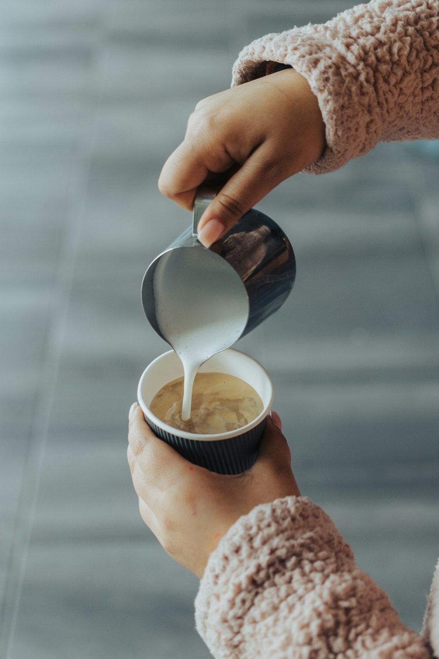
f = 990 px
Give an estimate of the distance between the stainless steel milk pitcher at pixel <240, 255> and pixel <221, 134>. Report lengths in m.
Roughly 0.071 m in a straight line.
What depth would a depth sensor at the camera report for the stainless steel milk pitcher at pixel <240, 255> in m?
Roughly 0.570 m from the viewpoint.
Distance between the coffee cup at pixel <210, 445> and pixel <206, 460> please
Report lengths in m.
I'd say 0.016 m.
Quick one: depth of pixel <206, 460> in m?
Maybe 0.614 m.
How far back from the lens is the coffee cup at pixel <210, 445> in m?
Looks like 0.601 m.
